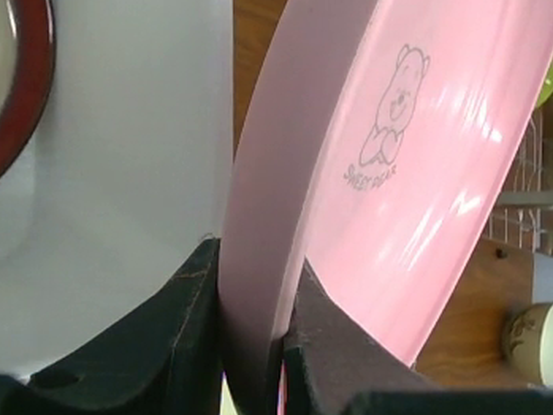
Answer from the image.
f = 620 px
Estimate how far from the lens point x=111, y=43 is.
30.5 cm
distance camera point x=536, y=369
79.2 cm
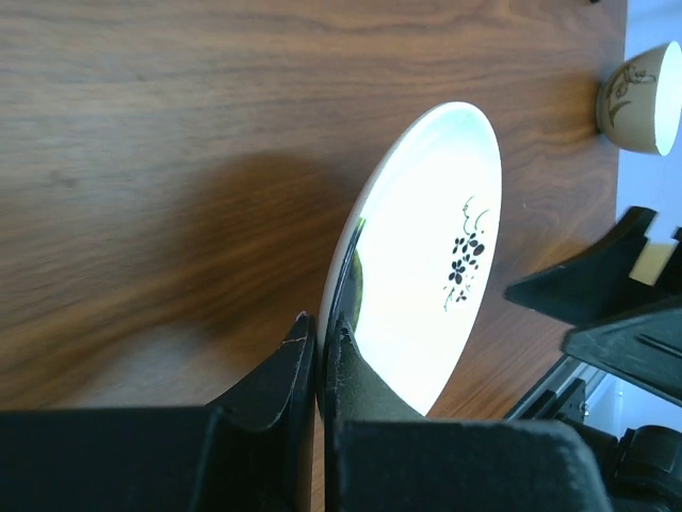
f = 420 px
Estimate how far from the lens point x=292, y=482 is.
6.3 cm
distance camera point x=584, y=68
44.2 cm
